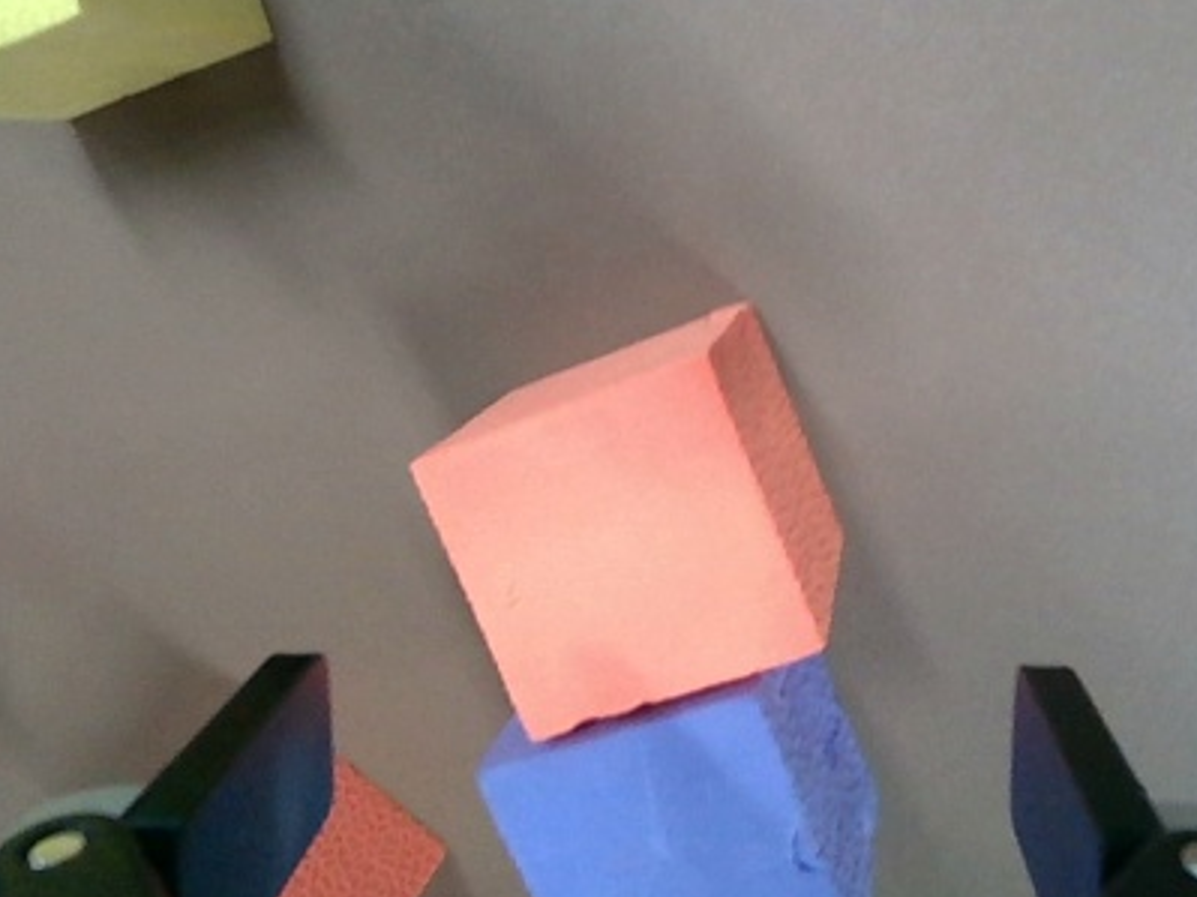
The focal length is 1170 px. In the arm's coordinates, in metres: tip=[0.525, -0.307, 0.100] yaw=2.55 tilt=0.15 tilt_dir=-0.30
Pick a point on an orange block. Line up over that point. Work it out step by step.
Orange block: pixel (634, 520)
Going straight down, the gripper lands at: (730, 590)
Error right in the picture ≈ -0.018 m
Error up in the picture ≈ 0.012 m
Picture right, in the arm's axes = (cos(yaw), sin(yaw)) = (cos(2.55), sin(2.55)) = (-0.830, 0.558)
Picture up, in the arm's axes = (-sin(yaw), cos(yaw)) = (-0.558, -0.830)
Move = error right × picture right + error up × picture up = -0.018 × (-0.830, 0.558) + 0.012 × (-0.558, -0.830) = (0.008, -0.020) m
Goal = tip + move = (0.525, -0.307) + (0.008, -0.020) = (0.533, -0.327) m
Distance to move = √(0.008² + (-0.020)²) = 0.022 m
Lined up before the move (within 0.02 m)? 0.022 ≥ 0.02, so no
